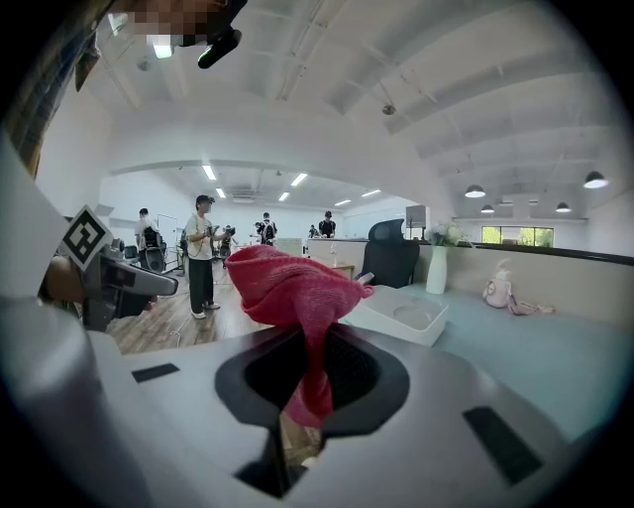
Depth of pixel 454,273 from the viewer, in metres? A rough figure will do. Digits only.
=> 0.6
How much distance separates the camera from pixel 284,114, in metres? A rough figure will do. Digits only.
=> 2.0
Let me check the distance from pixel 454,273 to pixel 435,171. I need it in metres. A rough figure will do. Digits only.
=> 4.8
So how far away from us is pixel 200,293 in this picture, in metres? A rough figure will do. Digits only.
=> 1.7
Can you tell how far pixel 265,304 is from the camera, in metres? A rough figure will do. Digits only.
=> 0.1
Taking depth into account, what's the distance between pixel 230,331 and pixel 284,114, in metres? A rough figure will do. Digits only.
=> 3.3
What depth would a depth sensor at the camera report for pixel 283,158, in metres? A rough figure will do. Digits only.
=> 2.1
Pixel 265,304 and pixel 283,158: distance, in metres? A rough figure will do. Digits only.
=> 2.6
